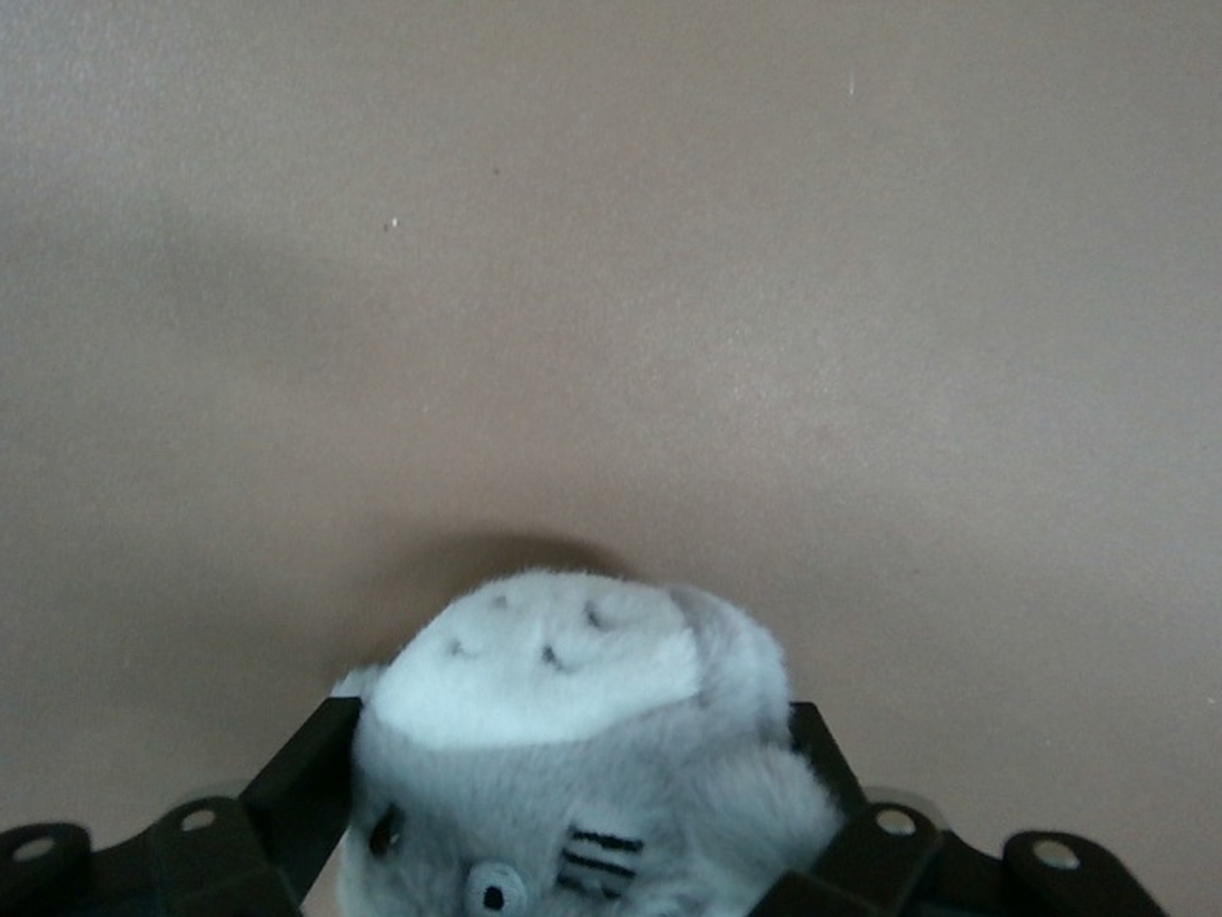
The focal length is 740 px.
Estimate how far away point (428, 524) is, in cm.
16.8
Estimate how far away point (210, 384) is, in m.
0.15
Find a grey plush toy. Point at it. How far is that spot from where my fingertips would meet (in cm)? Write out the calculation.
Where the fingertips would meet: pixel (570, 746), depth ≈ 16.4 cm
Grey plush toy: pixel (575, 767), depth ≈ 11.8 cm
Forward = object depth − fingertip depth = 11.8 − 16.4 = -4.6 cm
Right of the fingertips ≈ 0.4 cm
Down from the fingertips ≈ -1.4 cm
Total distance = √(forward² + right² + down²) = √((-4.6)² + 0.4² + (-1.4)²) = 4.8 cm
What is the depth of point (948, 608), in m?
0.20
